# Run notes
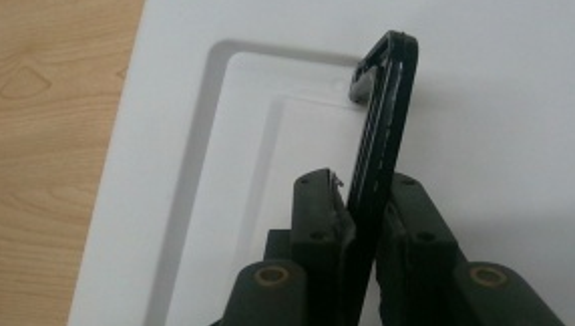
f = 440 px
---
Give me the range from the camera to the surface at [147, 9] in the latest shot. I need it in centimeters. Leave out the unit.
17
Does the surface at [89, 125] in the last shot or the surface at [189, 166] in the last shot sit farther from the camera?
surface at [89, 125] in the last shot
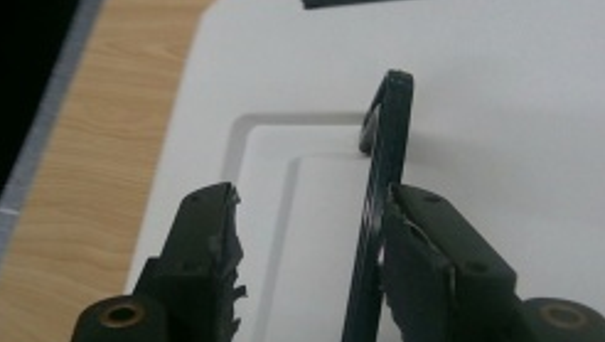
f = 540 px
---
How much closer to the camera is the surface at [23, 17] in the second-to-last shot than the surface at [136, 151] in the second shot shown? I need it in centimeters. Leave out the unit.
20
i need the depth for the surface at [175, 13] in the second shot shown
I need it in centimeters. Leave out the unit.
45
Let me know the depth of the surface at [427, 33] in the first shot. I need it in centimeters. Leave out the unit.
14
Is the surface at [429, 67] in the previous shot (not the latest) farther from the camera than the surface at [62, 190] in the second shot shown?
no
